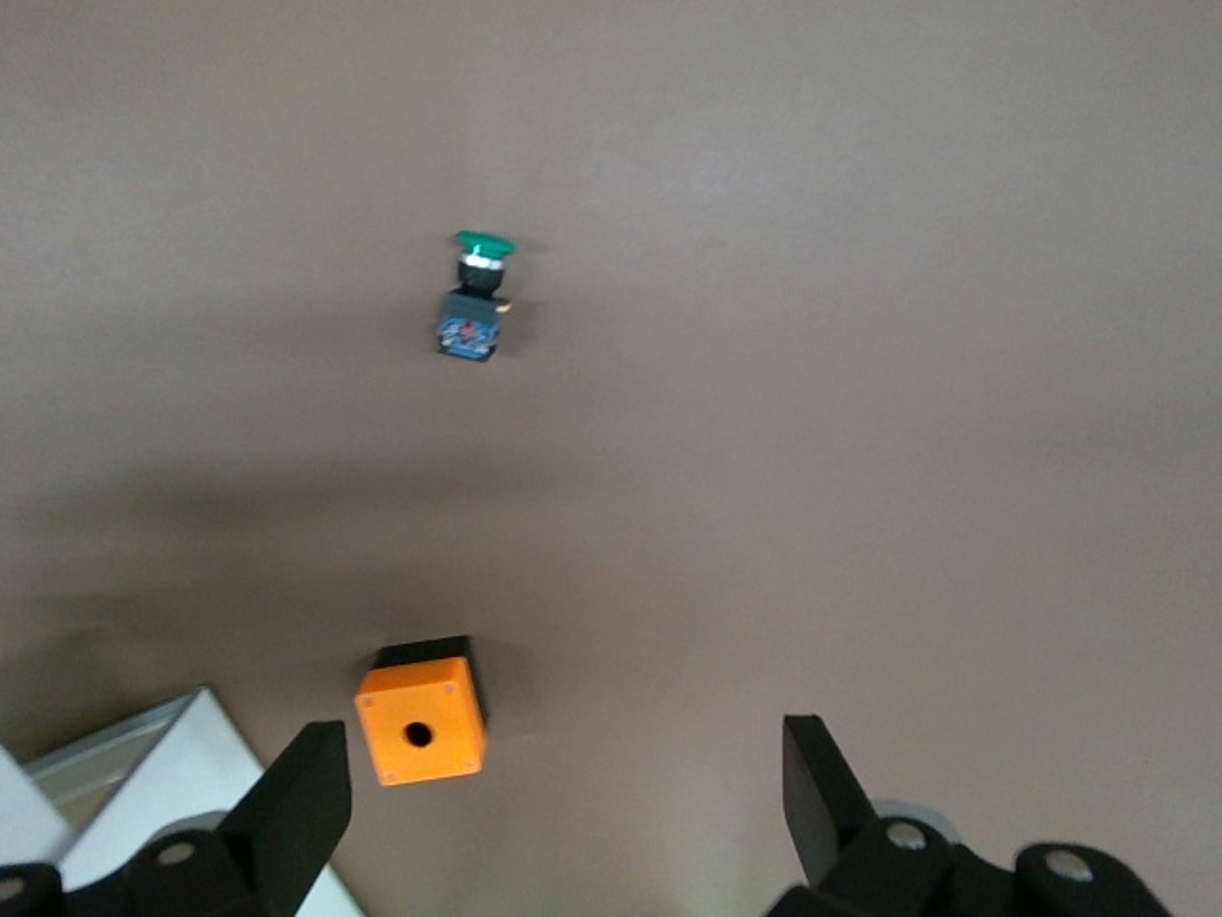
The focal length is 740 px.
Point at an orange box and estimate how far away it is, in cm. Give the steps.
Location: (417, 698)
Endpoints: (410, 645), (430, 777)
Apparent size = √((430 - 410)² + (777 - 645)²) = 134 px
True size ≈ 9.6 cm
Depth = focal length · true size / apparent size = 740 · 9.6 / 134 = 53.0 cm
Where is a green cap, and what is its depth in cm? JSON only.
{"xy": [478, 243], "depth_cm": 46.1}
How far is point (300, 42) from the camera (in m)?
0.449
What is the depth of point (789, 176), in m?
0.479
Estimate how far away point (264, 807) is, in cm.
11.7
